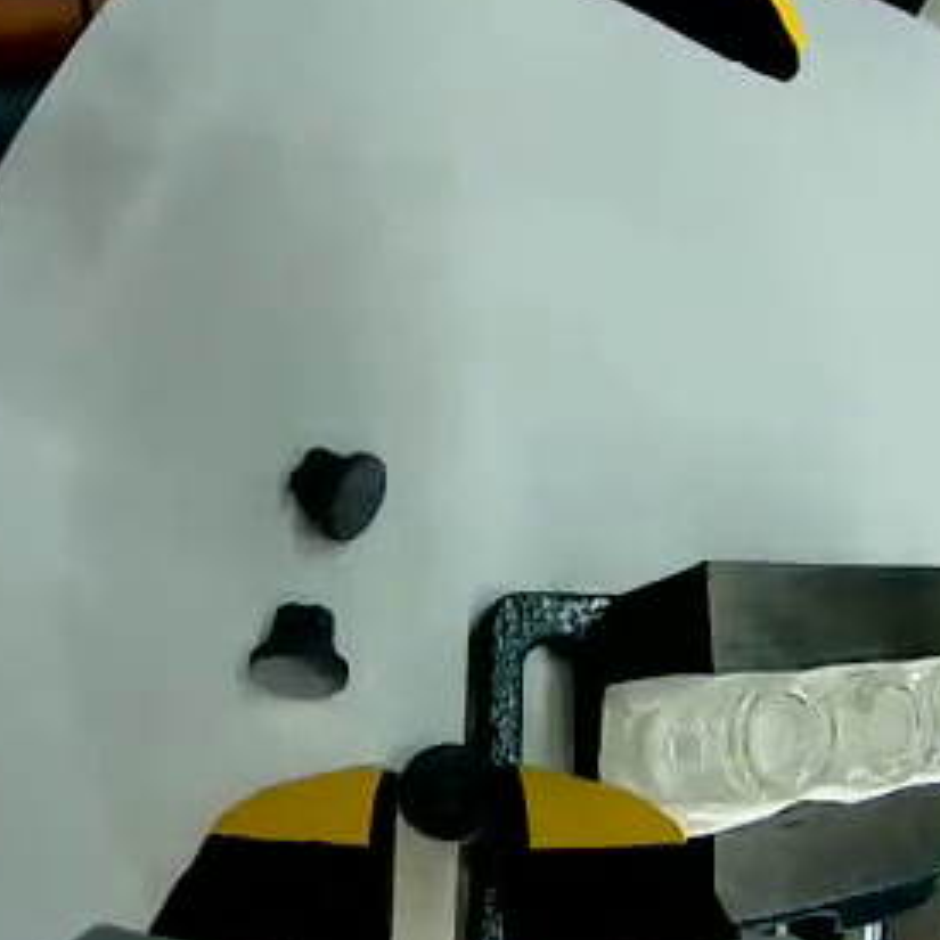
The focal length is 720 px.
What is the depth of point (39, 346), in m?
0.160
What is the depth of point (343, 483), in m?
0.142
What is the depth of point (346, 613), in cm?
14.3
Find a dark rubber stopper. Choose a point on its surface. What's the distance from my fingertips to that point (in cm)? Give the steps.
Where the fingertips would meet: at (473, 740), depth ≈ 12.5 cm
Dark rubber stopper: at (340, 490), depth ≈ 14.2 cm
Forward = object depth - fingertip depth = 14.2 - 12.5 = 1.7 cm
Right of the fingertips ≈ -2.6 cm
Down from the fingertips ≈ -4.6 cm
Straight-line distance = √(forward² + right² + down²) = √(1.7² + (-2.6)² + (-4.6)²) = 5.6 cm
